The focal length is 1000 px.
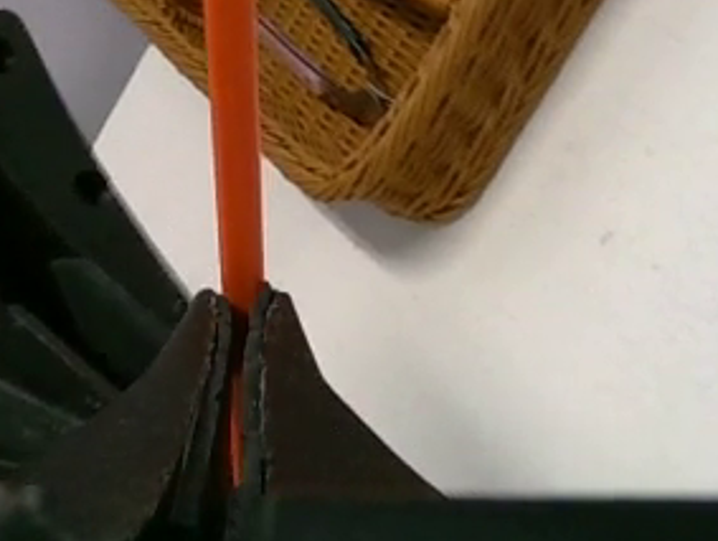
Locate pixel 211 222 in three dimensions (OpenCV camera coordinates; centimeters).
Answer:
(-9.0, -3.0, 60.2)

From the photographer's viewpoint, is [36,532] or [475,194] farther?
[475,194]

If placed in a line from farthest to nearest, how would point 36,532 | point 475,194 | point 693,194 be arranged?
point 475,194 > point 693,194 > point 36,532

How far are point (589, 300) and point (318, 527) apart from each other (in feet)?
1.212

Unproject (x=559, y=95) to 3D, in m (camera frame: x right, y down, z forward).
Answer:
(0.086, -0.076, 0.434)

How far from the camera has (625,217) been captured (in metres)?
0.393

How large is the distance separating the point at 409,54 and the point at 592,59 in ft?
0.359

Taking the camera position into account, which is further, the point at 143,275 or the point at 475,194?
the point at 475,194

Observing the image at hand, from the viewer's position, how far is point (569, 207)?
41.3 cm

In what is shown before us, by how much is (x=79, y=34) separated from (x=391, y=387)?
0.447m

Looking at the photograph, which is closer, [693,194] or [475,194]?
[693,194]

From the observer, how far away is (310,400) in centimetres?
10.1

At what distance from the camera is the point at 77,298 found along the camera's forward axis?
175 mm

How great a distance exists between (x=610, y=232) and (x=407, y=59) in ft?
0.528

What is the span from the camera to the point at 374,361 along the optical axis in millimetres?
467

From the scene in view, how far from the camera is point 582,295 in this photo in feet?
1.301

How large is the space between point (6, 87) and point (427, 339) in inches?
11.35

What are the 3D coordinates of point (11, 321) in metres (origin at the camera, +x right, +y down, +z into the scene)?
(-0.058, 0.008, 0.164)

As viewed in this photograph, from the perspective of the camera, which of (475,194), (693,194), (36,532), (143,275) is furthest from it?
(475,194)

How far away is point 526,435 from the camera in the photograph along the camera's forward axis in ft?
1.299

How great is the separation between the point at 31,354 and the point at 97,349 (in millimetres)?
14

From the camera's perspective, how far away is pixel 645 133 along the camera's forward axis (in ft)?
1.302

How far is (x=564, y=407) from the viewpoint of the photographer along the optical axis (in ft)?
1.271
